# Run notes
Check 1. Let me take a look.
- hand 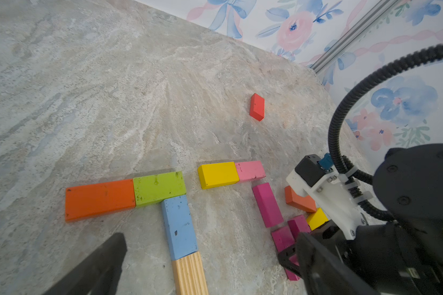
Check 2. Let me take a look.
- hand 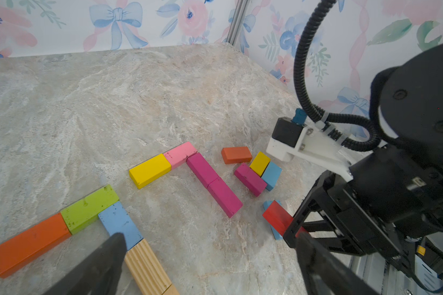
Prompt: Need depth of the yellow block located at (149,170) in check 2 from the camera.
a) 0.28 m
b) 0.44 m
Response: a

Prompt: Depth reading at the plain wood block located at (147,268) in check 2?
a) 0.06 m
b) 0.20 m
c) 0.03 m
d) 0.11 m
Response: b

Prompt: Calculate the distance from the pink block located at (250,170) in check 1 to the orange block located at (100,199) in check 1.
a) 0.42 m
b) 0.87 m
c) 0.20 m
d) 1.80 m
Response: c

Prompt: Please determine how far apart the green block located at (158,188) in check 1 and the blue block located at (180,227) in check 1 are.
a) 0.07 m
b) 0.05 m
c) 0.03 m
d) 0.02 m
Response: b

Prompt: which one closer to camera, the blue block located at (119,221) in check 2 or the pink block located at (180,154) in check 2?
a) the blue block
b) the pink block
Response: a

